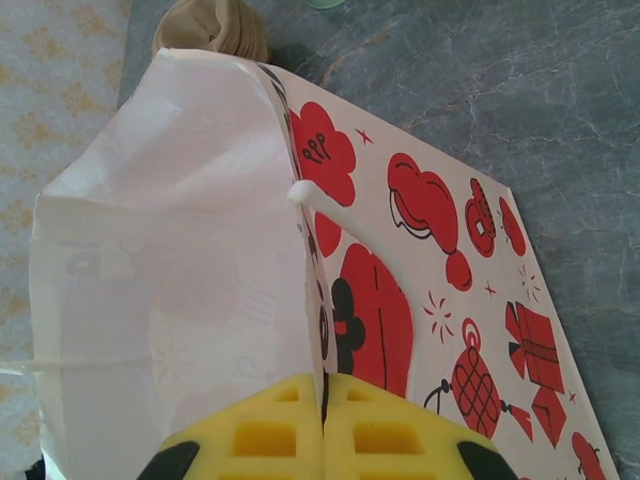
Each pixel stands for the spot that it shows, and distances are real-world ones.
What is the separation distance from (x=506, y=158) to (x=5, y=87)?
28.93 inches

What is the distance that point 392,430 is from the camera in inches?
2.74

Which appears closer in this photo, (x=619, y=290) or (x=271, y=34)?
(x=619, y=290)

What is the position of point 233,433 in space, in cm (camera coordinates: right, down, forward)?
(-1.4, 3.1, 6.7)

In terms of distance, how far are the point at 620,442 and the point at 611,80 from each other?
0.231m

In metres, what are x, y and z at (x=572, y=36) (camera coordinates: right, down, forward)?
(0.178, -0.143, 0.288)

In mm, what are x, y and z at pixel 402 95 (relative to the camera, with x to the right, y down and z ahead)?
(73, -128, 368)

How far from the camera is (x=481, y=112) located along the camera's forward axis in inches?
12.72

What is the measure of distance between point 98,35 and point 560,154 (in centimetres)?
79.0

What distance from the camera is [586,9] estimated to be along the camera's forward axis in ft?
0.932

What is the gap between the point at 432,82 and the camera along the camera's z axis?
0.351m

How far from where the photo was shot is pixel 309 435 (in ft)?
0.213

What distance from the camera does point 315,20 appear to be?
1.443 ft

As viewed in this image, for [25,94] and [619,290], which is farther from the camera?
[25,94]

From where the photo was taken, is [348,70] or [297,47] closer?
[348,70]

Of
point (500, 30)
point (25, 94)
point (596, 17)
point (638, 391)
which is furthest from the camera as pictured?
point (25, 94)

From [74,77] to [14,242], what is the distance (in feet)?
0.973

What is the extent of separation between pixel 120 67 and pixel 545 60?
0.746 meters

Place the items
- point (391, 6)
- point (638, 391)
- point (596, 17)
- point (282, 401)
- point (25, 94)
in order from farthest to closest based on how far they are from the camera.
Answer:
point (25, 94), point (391, 6), point (596, 17), point (638, 391), point (282, 401)

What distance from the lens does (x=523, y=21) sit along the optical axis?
1.015 ft

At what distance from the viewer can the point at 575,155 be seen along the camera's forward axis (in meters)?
0.281

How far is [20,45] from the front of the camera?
659 millimetres

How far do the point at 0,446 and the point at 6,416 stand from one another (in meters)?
0.048
